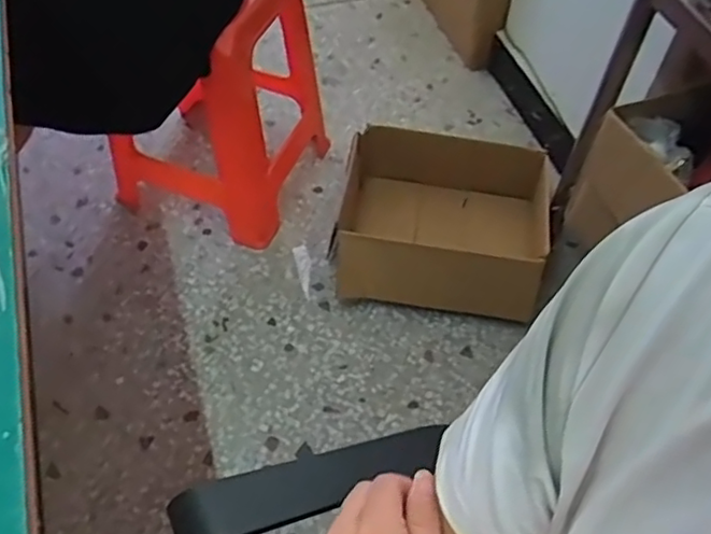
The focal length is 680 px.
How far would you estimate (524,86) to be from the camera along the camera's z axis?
5.278 ft

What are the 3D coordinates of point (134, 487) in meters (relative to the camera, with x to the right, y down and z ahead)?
(-0.369, 0.368, 1.132)

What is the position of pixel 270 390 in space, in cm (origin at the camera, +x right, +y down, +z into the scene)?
(-15.6, 22.7, 124.7)

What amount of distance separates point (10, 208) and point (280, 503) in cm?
30.3

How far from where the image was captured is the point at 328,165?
5.258 feet

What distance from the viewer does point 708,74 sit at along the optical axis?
104.9 centimetres

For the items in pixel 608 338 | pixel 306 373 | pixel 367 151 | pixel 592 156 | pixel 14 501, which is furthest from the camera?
pixel 367 151

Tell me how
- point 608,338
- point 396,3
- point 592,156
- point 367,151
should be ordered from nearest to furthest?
point 608,338 < point 592,156 < point 367,151 < point 396,3

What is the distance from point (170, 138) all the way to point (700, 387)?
1.554 meters

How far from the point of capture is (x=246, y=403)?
3.973 feet

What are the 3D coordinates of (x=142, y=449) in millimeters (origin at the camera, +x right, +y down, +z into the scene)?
(-366, 314, 1166)

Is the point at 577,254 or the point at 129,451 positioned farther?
the point at 577,254

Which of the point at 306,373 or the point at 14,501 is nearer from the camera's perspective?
the point at 14,501

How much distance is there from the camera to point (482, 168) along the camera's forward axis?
1.451m

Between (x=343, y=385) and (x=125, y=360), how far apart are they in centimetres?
39.9

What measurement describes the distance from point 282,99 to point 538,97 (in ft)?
1.975

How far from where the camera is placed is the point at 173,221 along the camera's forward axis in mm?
1466

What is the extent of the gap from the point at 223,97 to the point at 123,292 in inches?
17.82

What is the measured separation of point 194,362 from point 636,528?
1.107m

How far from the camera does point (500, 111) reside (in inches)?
65.49

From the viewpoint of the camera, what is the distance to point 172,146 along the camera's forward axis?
1.572 m

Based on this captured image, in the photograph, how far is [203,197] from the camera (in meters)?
1.352

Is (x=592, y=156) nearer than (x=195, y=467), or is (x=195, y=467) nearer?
(x=592, y=156)
